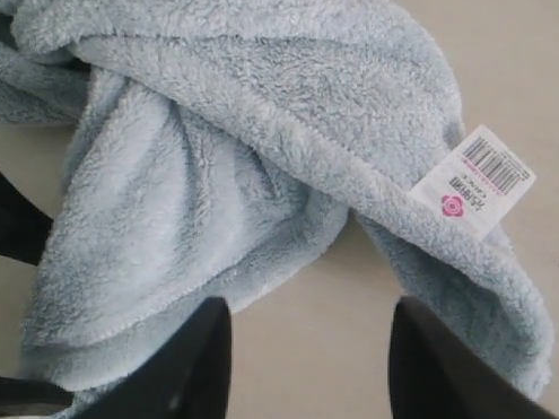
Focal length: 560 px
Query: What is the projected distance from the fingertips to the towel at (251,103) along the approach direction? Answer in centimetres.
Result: Roughly 9.3 cm
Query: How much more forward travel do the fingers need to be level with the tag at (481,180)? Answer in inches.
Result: Roughly 3.5 in
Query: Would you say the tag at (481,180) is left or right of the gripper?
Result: Right
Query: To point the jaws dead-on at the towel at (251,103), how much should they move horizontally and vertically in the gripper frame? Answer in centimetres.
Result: Left: 2.1 cm / up: 3.2 cm
